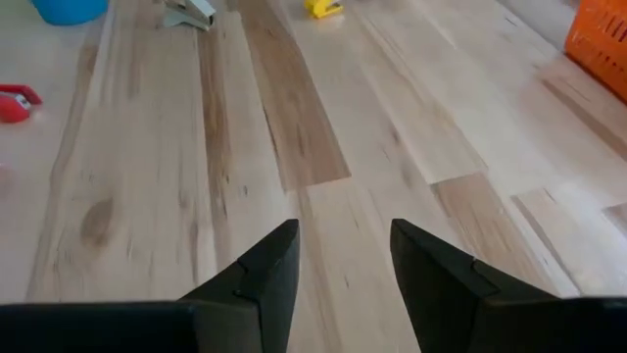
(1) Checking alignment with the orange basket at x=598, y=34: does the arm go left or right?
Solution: Should be right.
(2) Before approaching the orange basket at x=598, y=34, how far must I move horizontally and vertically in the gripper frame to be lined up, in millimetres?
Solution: The gripper should go 207 millimeters to the right and 73 millimeters up.
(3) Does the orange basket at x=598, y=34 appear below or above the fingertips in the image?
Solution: The orange basket at x=598, y=34 appears above the fingertips in the image.
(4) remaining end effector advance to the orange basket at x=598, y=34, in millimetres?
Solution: 177 millimeters in the pointing direction.
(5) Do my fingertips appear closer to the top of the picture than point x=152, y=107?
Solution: No.
